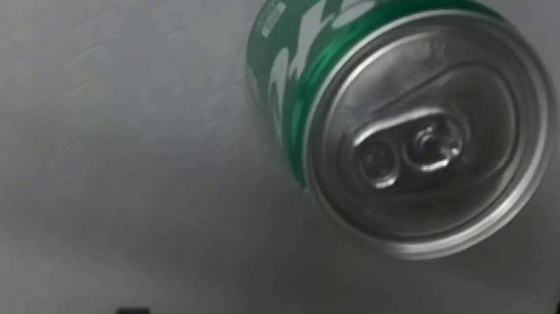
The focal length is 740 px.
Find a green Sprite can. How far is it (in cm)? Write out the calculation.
Position in the image: (402, 89)
Endpoints: (307, 190), (489, 8)
Apparent span = sqrt((489 - 307)^2 + (190 - 8)^2) = 257 px
True span: about 5.0 cm
Distance = focal length * true span / apparent span = 740 * 5.0 / 257 = 14.4 cm
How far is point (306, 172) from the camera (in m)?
0.16
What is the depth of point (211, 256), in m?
0.28
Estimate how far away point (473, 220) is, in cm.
16.7
